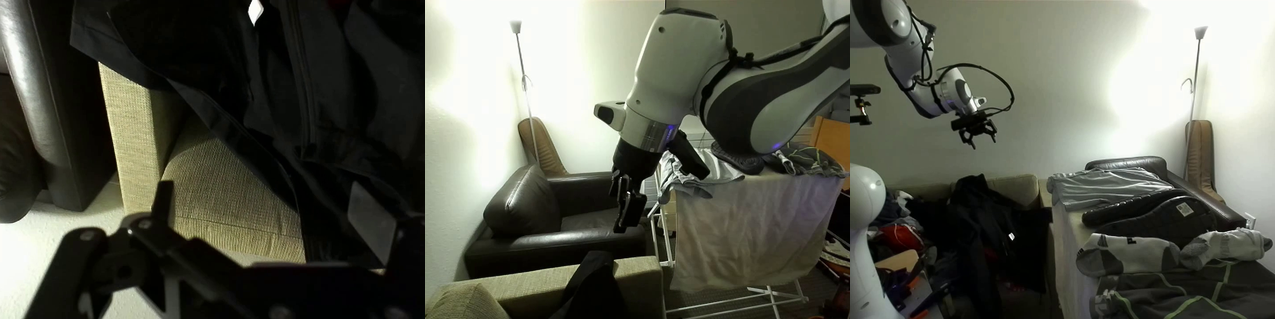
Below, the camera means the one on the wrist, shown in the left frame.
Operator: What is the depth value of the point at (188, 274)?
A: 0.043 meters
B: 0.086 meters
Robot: B
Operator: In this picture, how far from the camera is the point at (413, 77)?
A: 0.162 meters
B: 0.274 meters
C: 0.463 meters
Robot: C
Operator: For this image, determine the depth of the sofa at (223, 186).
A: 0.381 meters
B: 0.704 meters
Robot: B
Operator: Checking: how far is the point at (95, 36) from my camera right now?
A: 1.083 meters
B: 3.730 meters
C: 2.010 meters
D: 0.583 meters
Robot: D
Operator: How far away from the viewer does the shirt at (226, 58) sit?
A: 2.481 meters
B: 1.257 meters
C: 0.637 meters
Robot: C
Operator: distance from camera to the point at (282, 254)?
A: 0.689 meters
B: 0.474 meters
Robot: A
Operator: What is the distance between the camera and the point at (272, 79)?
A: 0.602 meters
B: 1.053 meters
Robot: A
